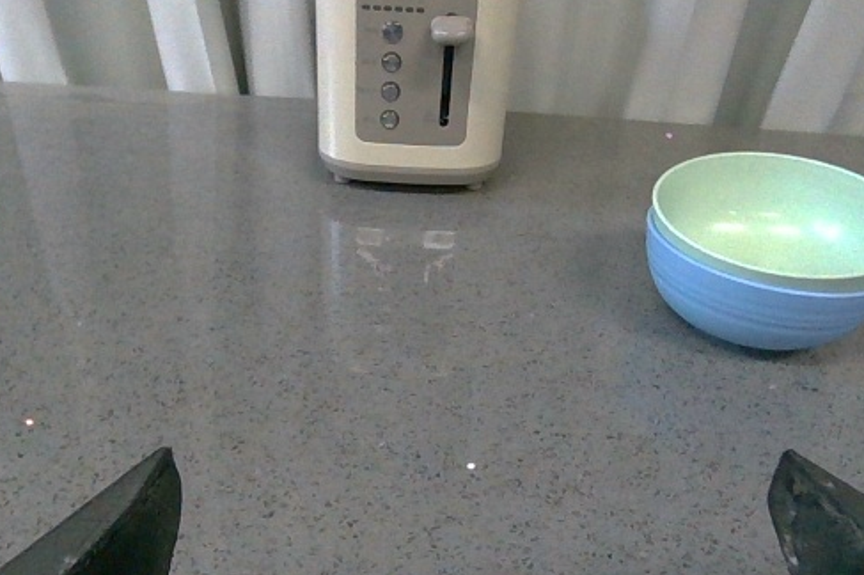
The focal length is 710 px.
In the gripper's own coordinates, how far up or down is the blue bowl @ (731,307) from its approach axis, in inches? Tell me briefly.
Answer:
Go 4.2 inches down.
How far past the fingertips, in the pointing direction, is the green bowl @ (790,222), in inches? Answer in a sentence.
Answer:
The along-axis distance from the fingertips to the green bowl @ (790,222) works out to 13.3 inches.
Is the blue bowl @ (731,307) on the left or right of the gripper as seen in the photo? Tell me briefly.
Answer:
The blue bowl @ (731,307) lies to the gripper's right.
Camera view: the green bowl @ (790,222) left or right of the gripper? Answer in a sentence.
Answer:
Relative to the gripper, the green bowl @ (790,222) is on the right.
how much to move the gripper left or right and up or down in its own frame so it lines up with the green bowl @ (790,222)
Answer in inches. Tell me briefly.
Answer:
It's 9.3 inches right and 3.8 inches down.
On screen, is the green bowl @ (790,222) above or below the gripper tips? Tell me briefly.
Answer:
In the photo, the green bowl @ (790,222) is above the gripper tips.
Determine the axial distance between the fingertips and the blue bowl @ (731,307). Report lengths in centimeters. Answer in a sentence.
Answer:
Along the gripper's pointing direction, the blue bowl @ (731,307) lies ahead of the fingertips by 24.7 centimeters.
